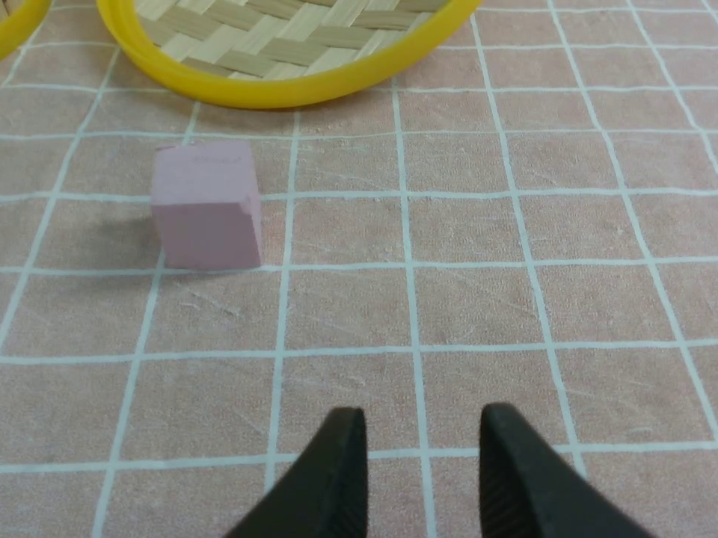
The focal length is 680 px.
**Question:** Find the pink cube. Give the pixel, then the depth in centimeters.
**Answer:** (206, 207), 24.2 cm

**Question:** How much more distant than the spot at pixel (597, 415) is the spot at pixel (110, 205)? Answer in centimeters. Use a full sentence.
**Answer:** The camera's distance to the spot at pixel (110, 205) is greater than its distance to the spot at pixel (597, 415) by 6.9 cm.

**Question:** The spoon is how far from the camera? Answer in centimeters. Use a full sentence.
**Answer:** I'd need a view that shows the spoon, and this one doesn't.

